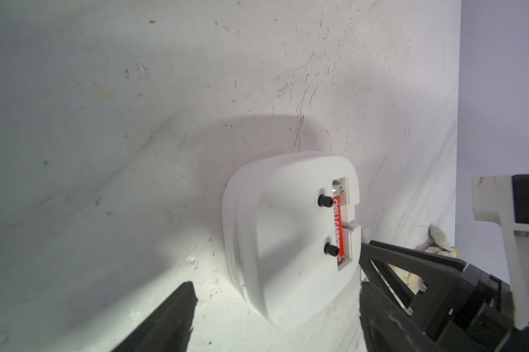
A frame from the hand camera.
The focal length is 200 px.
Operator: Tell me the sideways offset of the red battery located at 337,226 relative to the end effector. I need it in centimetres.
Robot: Maybe 3.8 centimetres to the right.
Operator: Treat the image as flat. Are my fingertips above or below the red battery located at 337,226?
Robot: The fingertips appear below the red battery located at 337,226 in the image.
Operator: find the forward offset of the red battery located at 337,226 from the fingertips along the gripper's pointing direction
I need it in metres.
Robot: The red battery located at 337,226: 0.045 metres.
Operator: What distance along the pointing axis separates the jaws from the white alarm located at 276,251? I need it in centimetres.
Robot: Still 1.3 centimetres.
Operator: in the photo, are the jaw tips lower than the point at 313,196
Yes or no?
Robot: Yes.
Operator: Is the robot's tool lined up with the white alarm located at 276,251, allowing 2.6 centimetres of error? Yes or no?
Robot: Yes.
